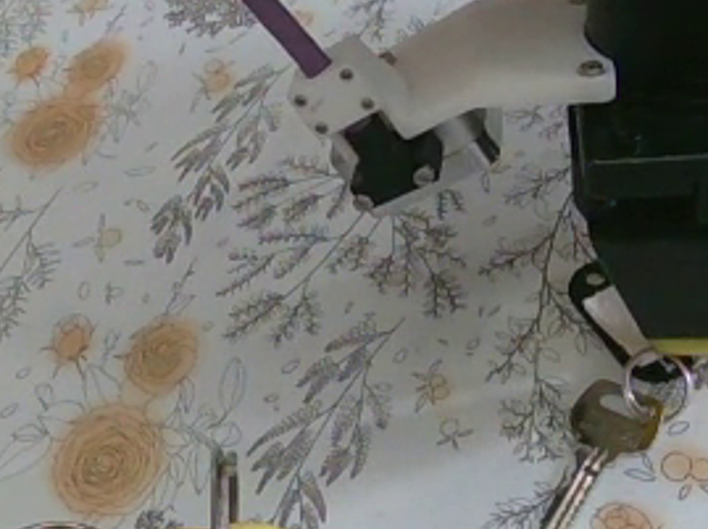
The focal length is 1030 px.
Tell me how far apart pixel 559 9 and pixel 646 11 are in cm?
3.7

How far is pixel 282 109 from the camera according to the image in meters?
0.43

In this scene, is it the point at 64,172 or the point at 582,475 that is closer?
the point at 582,475

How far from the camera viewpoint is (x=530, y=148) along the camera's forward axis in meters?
0.39

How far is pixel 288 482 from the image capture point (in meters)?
0.33

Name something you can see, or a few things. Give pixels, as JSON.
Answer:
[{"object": "keyring", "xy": [222, 490]}]

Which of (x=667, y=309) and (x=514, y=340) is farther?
(x=514, y=340)

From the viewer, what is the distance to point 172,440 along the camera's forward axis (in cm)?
34.1

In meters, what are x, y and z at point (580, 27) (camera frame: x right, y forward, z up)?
(0.055, 0.261, 0.059)

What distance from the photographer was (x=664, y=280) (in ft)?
0.90

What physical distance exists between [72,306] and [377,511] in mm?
146

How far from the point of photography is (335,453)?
0.33 meters

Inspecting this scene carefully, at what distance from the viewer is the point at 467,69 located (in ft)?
0.84

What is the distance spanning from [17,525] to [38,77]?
23.1 cm

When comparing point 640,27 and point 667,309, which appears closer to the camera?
point 640,27

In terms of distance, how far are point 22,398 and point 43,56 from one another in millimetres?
196

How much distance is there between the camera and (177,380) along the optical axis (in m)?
0.36

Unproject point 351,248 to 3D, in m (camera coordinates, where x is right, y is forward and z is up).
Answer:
(-0.002, 0.376, 0.006)
